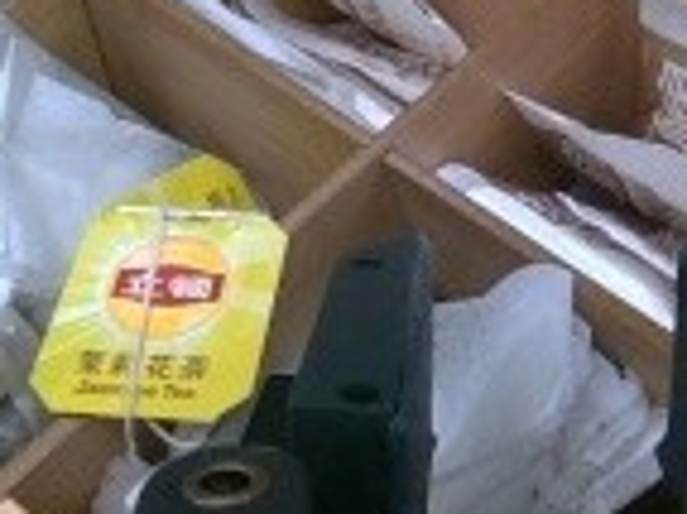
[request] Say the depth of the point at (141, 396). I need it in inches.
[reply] 5.2 inches
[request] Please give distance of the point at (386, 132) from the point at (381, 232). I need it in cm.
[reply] 1.6 centimetres
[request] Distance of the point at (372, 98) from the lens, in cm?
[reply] 18.5 centimetres
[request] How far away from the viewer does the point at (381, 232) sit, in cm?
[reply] 16.2 centimetres
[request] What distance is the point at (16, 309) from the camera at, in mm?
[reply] 145 millimetres
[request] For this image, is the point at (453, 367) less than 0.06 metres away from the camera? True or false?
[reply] false
